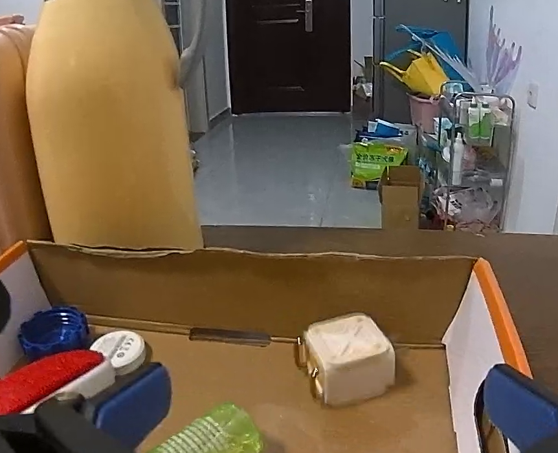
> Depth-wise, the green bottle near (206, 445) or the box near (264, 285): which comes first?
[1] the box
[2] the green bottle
2
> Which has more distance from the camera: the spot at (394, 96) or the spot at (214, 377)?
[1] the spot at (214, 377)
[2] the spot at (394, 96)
2
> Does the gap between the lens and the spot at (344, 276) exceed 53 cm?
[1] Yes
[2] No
2
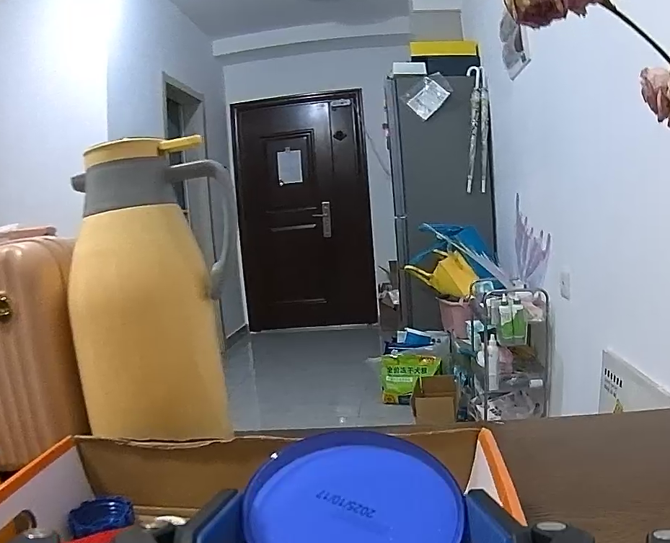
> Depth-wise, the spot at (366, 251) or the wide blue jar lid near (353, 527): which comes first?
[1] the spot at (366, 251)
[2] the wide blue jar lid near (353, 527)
2
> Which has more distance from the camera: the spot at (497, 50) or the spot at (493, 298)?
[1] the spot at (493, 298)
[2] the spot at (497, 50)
2
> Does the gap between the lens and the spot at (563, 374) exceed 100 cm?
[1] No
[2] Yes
2
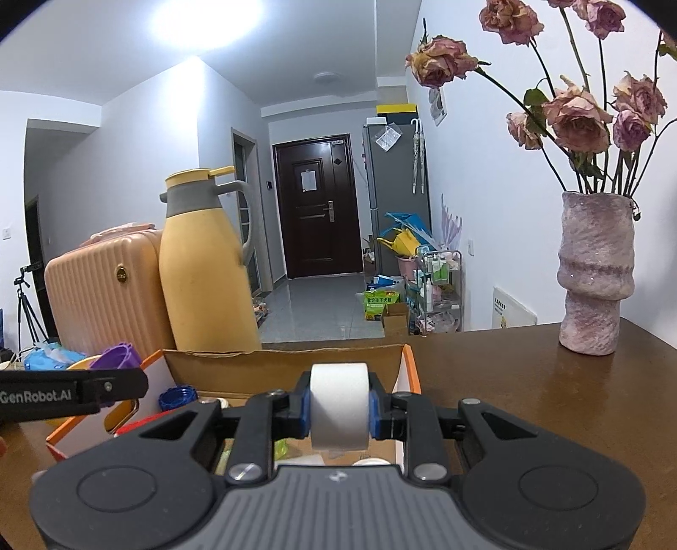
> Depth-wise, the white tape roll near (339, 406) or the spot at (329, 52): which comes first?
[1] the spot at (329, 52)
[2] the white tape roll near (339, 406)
2
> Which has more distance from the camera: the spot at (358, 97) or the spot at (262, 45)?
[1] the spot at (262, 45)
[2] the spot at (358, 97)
2
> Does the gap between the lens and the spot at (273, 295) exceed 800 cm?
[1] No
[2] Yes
1
